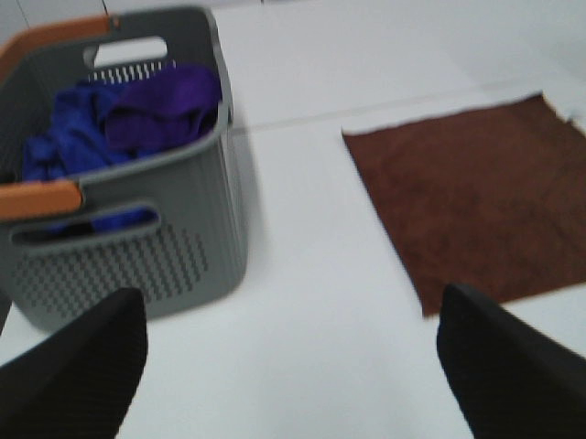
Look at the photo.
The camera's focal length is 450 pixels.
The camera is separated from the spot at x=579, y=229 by 524 millimeters.
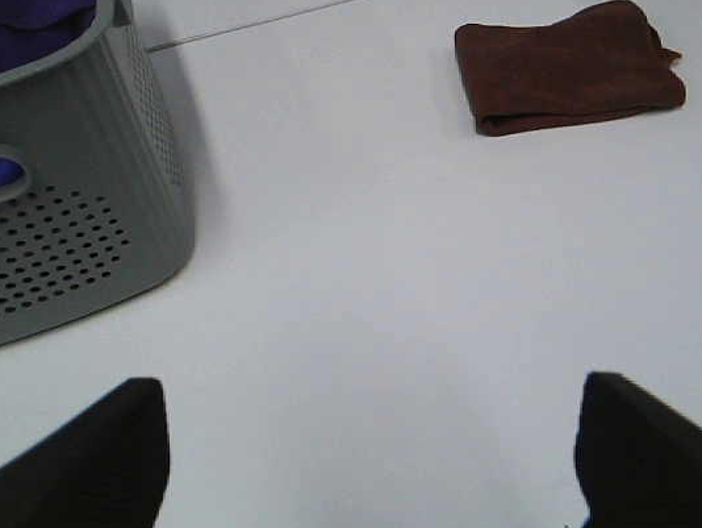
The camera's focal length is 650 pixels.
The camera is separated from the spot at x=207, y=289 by 473 millimeters.
